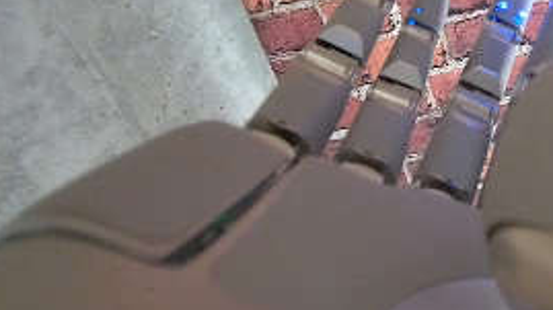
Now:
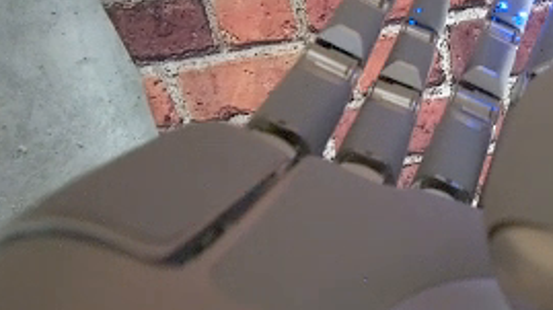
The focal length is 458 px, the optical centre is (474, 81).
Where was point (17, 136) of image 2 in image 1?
[147, 24]
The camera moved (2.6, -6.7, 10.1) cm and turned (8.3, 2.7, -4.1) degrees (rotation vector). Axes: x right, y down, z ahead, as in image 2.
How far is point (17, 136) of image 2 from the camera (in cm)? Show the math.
In image 1: (147, 24)
Lens distortion: small
With the camera's turn undone = (147, 24) rotated by (-8.3, -2.7, 4.1) degrees = (120, 65)
Disparity in x = 120 - 17 = 103 px
Pixels from centre = 120 - 474 = -354 px
Depth = (focal length * move right - pixels from centre * move ahead) / disparity = (458 * 2.6 - (-354) * 10.1) / 103 = (1190.8 - (-3575.4)) / 103 = 4766.2 / 103 = 46.3 cm
